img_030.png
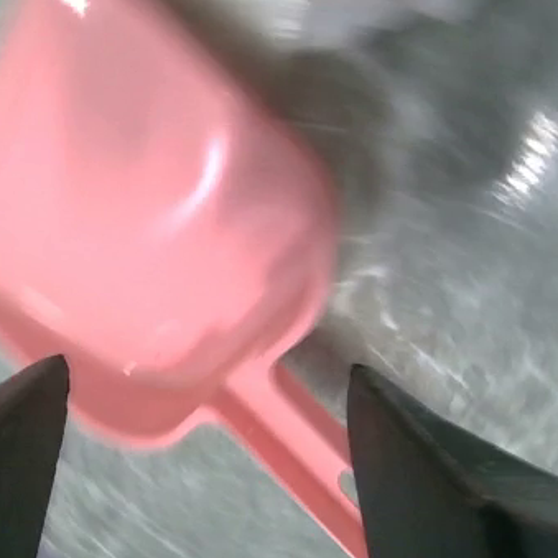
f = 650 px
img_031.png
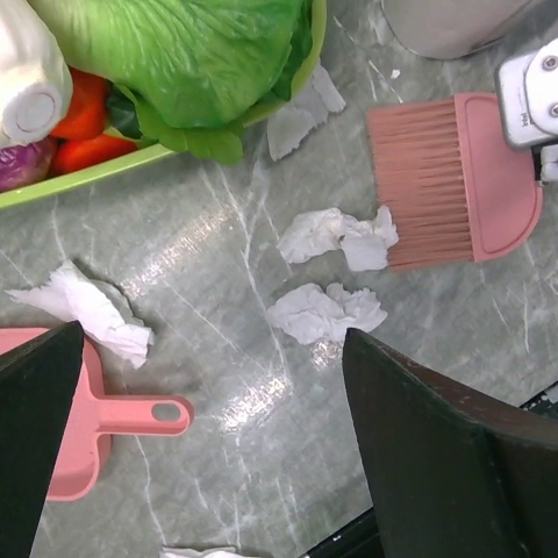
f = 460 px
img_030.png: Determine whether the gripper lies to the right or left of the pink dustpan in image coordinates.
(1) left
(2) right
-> 2
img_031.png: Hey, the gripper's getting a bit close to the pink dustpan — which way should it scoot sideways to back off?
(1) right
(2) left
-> 1
